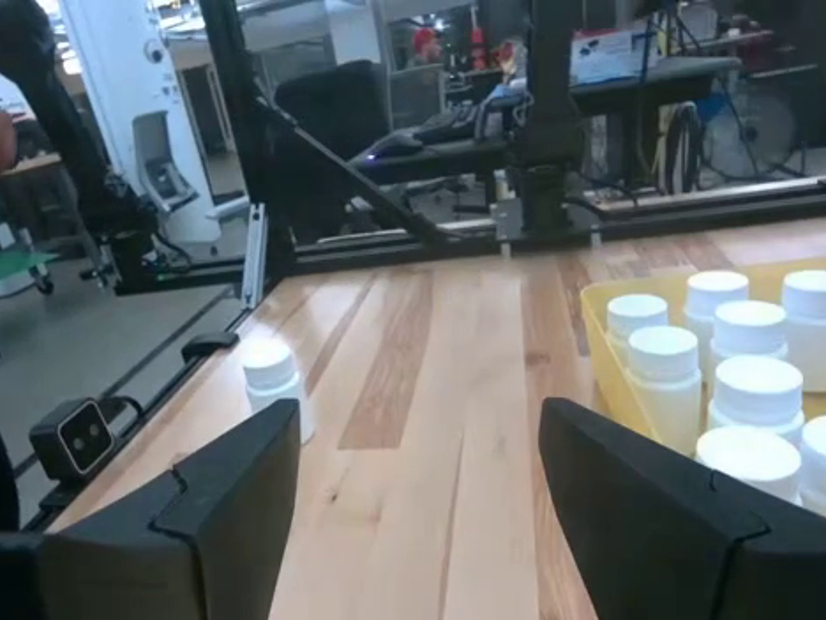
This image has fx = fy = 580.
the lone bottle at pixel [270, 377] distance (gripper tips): 0.30 meters
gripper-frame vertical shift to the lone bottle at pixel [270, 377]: down by 0.12 meters
